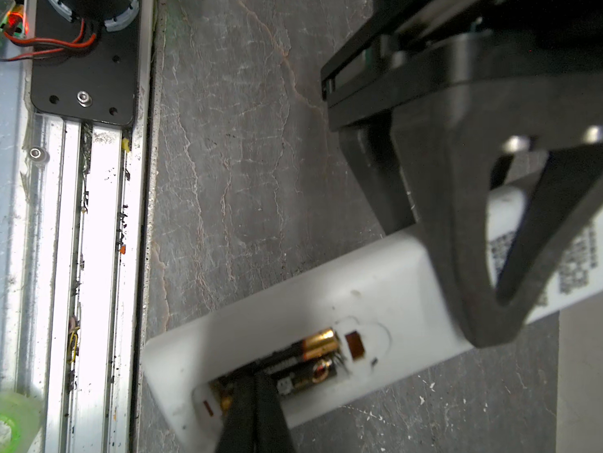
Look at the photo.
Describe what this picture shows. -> A black gripper is over a white device with an open battery compartment holding batteries, on a scuffed grey surface beside a metal rail.
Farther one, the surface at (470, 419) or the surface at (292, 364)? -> The surface at (470, 419)
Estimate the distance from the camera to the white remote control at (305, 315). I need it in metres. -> 0.089m
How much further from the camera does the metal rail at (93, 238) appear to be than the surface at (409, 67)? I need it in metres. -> 0.126m
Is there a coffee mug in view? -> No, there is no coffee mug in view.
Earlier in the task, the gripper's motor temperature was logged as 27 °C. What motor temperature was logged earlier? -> 27 °C
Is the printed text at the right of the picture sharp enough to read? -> The printed text is too blurry to read.
